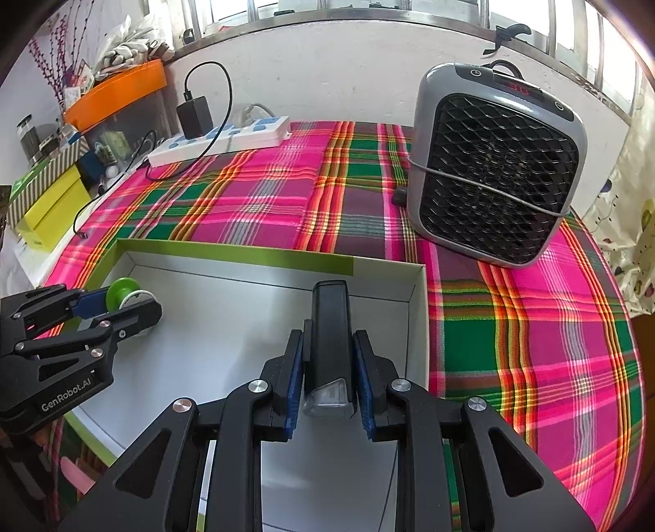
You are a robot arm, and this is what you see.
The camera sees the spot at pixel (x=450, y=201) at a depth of 0.139 metres.
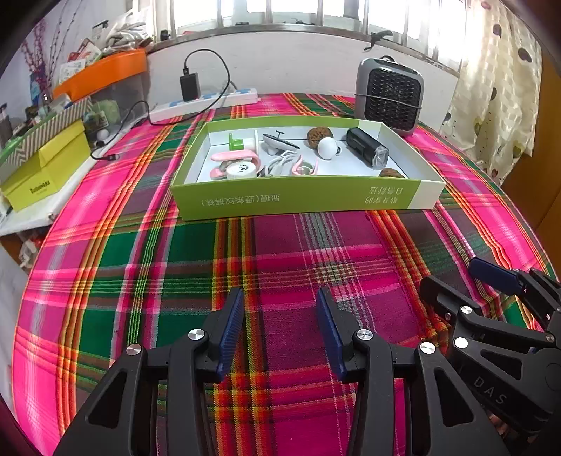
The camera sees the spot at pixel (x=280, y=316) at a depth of 0.119 metres.
